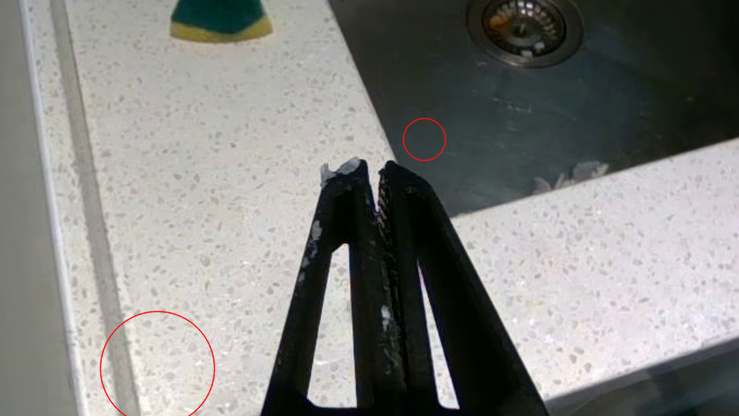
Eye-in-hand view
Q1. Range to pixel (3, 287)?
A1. Somewhere near 23.2 centimetres.

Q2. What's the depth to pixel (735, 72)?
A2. Pixel (735, 72) sits about 74.0 centimetres away.

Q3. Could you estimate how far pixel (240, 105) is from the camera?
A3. That's 40.6 centimetres.

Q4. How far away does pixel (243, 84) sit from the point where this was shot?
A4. Estimated at 41.3 centimetres.

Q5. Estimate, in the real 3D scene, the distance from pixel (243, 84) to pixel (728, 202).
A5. approx 27.4 centimetres

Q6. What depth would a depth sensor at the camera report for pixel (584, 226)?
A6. 37.9 centimetres, roughly.

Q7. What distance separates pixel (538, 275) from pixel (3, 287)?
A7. My estimate is 24.8 centimetres.

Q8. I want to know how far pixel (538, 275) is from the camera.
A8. 36.5 centimetres or so.

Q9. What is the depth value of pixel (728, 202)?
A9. 39.1 centimetres.

